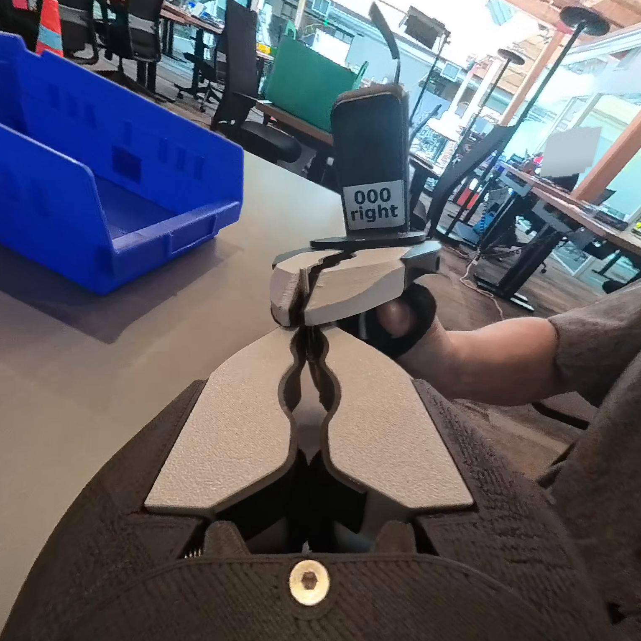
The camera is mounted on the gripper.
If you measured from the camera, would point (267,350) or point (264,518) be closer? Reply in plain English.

Point (264,518) is closer to the camera.

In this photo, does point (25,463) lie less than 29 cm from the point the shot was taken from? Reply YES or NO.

YES

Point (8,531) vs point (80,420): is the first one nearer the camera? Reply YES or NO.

YES

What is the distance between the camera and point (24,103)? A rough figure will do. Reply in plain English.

41 cm.

